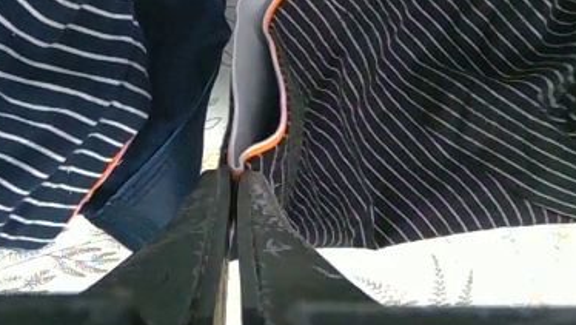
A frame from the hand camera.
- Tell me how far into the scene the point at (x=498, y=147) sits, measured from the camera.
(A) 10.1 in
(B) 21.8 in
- A
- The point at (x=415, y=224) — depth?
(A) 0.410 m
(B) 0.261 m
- B
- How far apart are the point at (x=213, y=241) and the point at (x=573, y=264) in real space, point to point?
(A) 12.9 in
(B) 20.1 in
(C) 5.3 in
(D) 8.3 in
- A
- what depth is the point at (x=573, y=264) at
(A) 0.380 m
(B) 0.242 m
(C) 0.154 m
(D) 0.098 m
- A
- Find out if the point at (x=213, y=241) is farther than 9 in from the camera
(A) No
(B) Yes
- A
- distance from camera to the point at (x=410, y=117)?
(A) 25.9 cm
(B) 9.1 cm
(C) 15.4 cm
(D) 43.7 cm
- A
